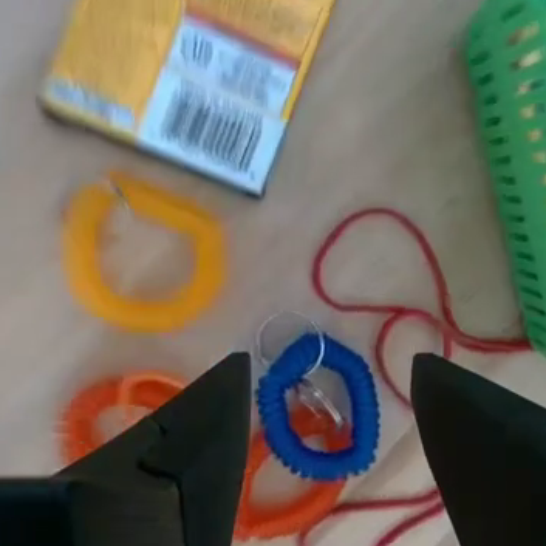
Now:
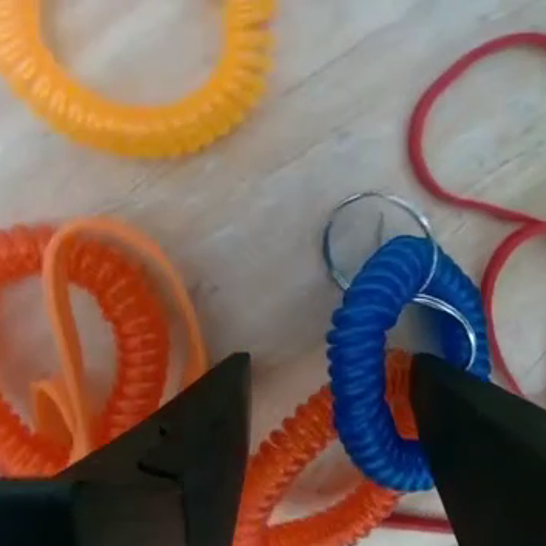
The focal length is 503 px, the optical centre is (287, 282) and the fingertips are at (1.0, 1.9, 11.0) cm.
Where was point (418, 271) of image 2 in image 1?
[313, 353]
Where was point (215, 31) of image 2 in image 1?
[193, 253]
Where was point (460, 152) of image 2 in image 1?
[345, 280]
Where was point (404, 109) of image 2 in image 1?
[307, 264]
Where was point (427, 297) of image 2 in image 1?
[322, 367]
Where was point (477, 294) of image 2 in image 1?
[361, 359]
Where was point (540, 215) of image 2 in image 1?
[403, 304]
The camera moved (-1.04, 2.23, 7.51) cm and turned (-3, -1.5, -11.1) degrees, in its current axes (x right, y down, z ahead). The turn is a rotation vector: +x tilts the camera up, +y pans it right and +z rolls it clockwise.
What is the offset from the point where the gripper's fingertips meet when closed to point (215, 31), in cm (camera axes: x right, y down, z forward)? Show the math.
In image 1: (193, 253)
Lens distortion: small
Corrected for the turn = (193, 253) rotated by (3, 1.5, 11.1) degrees = (216, 210)
Shift in y = 210 - 31 = 179 px
Pixels from centre = 210 - 282 = -72 px
Depth = (focal length * move down - pixels from centre * move ahead) / shift = (503 * 2.23 - (-72) * 7.51) / 179 = (1121.69 - (-540.72)) / 179 = 1662.41 / 179 = 9.3 cm
Right of the camera = (x - centre x) * depth / focal length = (215 - 287) * 9.3 / 503 = -1.3 cm
Down from the camera = (y - centre y) * depth / focal length = (31 - 282) * 9.3 / 503 = -4.6 cm
Offset = (right, down, depth) - fingertips = (-1.3, -4.6, 9.3) - (1.0, 1.9, 11.0) = (-2.3, -6.5, -1.7) cm
Is that point where the fingertips would close? no
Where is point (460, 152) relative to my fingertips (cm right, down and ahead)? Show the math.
In image 1: (345, 280)
Lens distortion: small
Corrected for the turn = (345, 280) rotated by (3, 1.5, 11.1) degrees = (360, 266)
Shift in y = 266 - 152 = 114 px
Pixels from centre = 266 - 282 = -16 px
Depth = (focal length * move down - pixels from centre * move ahead) / shift = (503 * 2.23 - (-16) * 7.51) / 114 = (1121.69 - (-120.16)) / 114 = 1241.85 / 114 = 10.9 cm
Right of the camera = (x - centre x) * depth / focal length = (460 - 287) * 10.9 / 503 = 3.7 cm
Down from the camera = (y - centre y) * depth / focal length = (152 - 282) * 10.9 / 503 = -2.8 cm
Offset = (right, down, depth) - fingertips = (3.7, -2.8, 10.9) - (1.0, 1.9, 11.0) = (2.7, -4.7, -0.1) cm
Is that point where the fingertips would close? no
